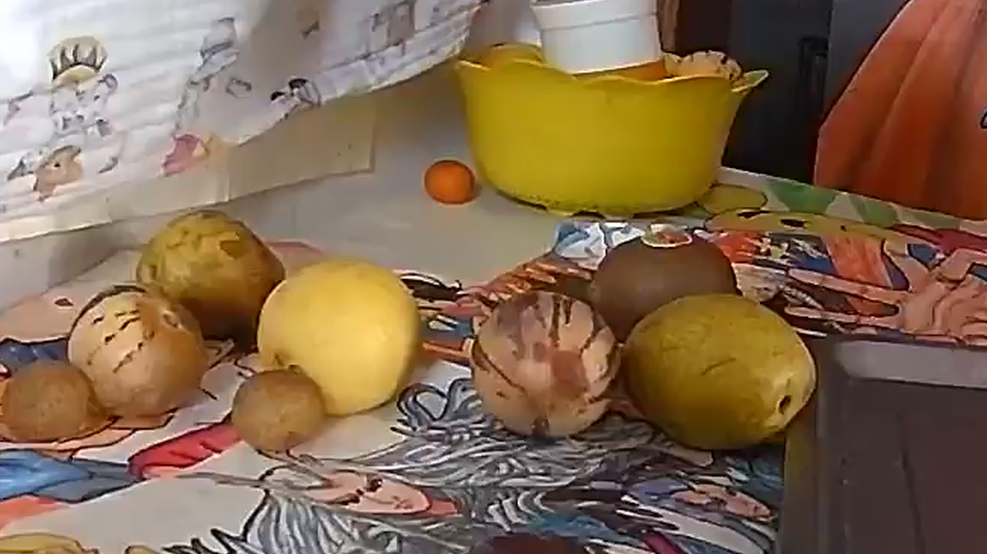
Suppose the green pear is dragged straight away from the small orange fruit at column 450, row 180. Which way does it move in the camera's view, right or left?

right

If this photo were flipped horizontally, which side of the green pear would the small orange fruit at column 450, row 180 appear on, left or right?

right

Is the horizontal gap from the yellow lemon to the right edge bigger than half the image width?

yes

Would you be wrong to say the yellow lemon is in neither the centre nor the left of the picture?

yes

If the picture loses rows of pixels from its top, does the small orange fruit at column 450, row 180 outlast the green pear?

no

